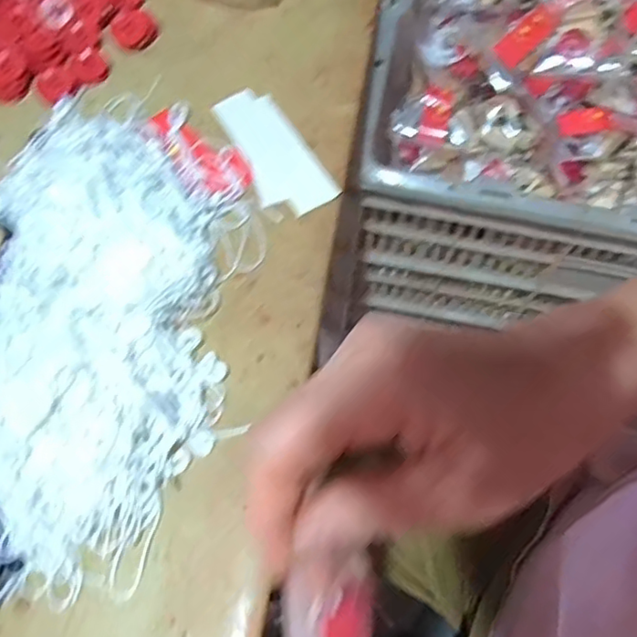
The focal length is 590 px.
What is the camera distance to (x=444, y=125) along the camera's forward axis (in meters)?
0.591

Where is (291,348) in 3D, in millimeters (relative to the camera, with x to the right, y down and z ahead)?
(-16, 17, 344)

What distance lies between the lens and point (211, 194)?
38.2cm

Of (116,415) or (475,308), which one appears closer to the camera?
(116,415)

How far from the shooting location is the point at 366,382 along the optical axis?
6.64 inches

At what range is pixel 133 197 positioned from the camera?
13.87 inches

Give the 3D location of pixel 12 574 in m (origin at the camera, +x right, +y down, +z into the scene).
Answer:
(-0.153, 0.128, 0.298)

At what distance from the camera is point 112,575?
29.7 cm

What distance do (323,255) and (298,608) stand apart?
219mm

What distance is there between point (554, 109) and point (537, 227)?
6.10 inches

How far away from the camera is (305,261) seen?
36.5 centimetres

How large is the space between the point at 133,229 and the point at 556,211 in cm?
33.1

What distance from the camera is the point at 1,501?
298 millimetres

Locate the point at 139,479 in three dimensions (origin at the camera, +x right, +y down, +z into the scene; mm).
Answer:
(-92, 83, 306)

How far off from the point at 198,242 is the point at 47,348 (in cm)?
10.5

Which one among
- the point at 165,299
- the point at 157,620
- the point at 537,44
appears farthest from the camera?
the point at 537,44

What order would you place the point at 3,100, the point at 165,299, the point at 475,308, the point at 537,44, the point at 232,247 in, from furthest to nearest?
the point at 475,308, the point at 537,44, the point at 3,100, the point at 232,247, the point at 165,299

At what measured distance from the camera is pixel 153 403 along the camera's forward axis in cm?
31.6

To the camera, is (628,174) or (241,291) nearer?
(241,291)

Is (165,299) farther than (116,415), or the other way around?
(165,299)

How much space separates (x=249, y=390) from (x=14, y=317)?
133 millimetres

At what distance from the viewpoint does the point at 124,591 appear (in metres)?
0.294

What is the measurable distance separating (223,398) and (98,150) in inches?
6.85
